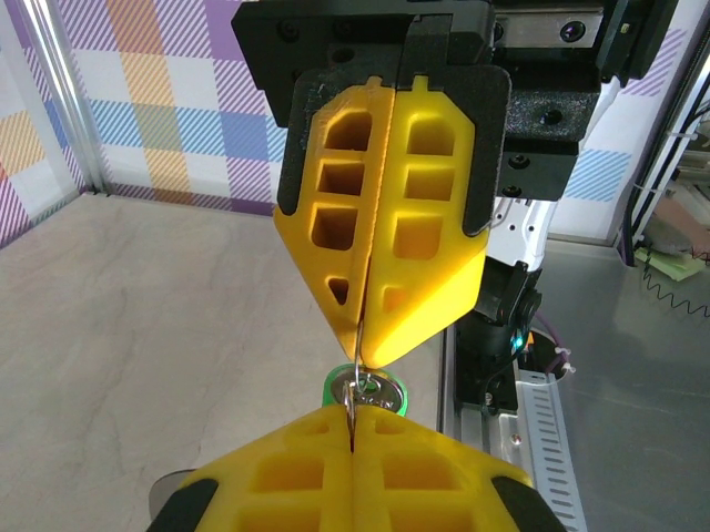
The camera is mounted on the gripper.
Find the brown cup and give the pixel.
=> Not in view.
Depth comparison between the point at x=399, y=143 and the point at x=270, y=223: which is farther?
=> The point at x=270, y=223.
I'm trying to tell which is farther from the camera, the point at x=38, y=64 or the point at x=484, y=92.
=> The point at x=38, y=64.
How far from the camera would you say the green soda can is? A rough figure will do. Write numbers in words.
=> Four inches.
